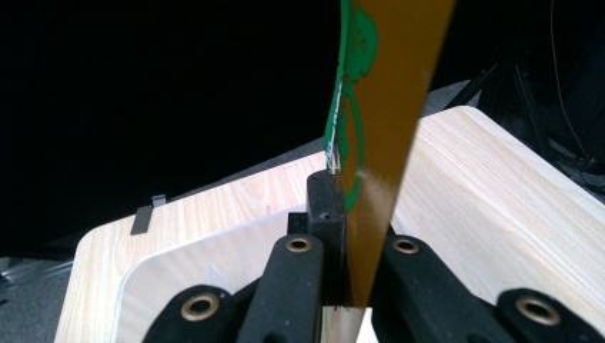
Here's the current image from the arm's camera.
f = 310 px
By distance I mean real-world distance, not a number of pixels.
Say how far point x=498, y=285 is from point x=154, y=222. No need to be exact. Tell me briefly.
16 in or so.
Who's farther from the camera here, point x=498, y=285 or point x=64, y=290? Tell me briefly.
Looks like point x=64, y=290.
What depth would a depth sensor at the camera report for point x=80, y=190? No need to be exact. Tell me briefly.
Approximately 38 in.
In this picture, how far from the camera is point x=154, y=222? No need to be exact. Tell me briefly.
Looks like 16 in.
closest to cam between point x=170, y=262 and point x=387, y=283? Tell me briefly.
I'd say point x=387, y=283.
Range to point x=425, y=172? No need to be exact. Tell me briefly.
Around 16 in.
